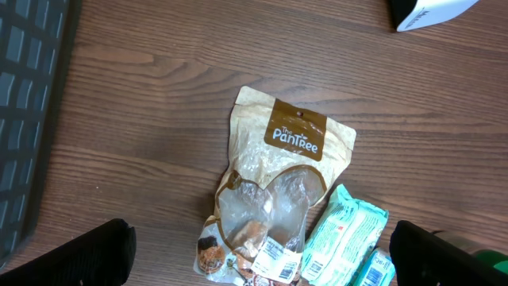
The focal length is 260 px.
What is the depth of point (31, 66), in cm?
22.2
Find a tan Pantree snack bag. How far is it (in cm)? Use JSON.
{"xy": [291, 145], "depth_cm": 28.5}
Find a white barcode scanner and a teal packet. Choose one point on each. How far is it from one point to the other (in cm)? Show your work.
White barcode scanner: pixel (417, 14), depth ≈ 29.1 cm
Teal packet: pixel (352, 223), depth ≈ 30.0 cm
Offset in the image plane ≈ 25.1 cm
Depth offset = 30.0 - 29.1 = 0.9 cm
Straight-line distance = √(offset in the image plane² + depth offset²) = √(25.1² + 0.9²) = 25.1 cm
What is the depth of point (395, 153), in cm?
33.3
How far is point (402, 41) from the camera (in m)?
0.331
